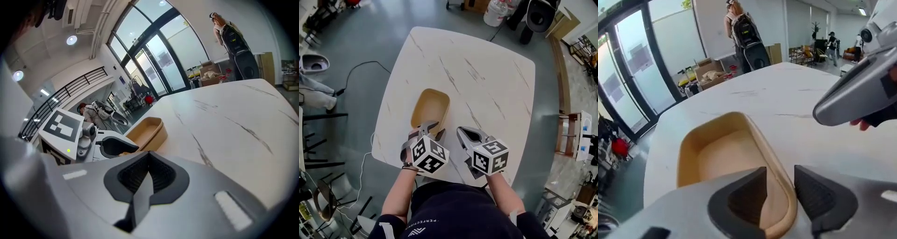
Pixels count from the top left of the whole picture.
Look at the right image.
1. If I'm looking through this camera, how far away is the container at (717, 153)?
0.18 metres
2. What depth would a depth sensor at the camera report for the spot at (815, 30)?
2.55 metres
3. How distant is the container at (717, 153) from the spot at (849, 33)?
6.04 metres
